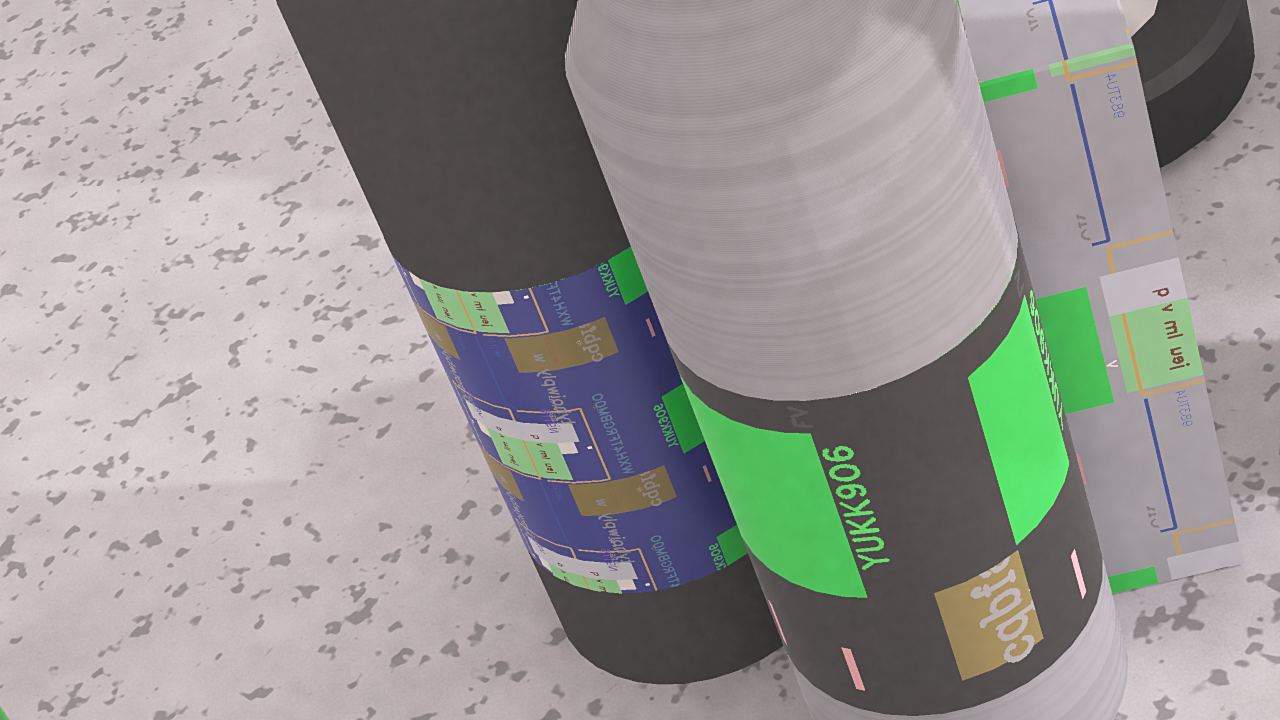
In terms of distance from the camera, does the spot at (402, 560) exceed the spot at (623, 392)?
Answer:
Yes
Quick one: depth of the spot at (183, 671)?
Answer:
Approx. 87 centimetres
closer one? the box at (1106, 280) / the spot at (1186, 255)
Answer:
The box at (1106, 280)
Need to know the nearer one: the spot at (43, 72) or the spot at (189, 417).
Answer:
The spot at (189, 417)
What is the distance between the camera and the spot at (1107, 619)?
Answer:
Approx. 74 centimetres
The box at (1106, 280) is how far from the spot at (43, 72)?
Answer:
Approx. 57 centimetres
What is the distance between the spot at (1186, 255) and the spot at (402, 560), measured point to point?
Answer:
Approx. 26 centimetres
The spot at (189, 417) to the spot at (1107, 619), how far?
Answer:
Approx. 35 centimetres
